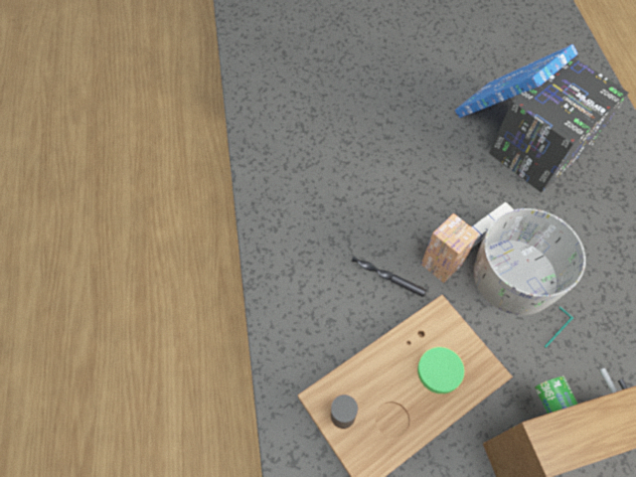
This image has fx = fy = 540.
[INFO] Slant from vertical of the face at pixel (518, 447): 0°
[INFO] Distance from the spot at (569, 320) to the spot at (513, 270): 90 mm
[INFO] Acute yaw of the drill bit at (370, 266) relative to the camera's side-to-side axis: 29°
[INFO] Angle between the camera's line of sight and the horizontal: 62°
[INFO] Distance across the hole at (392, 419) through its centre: 39 mm
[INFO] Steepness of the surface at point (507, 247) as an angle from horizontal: 0°
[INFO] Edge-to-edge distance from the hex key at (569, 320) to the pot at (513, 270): 11 mm
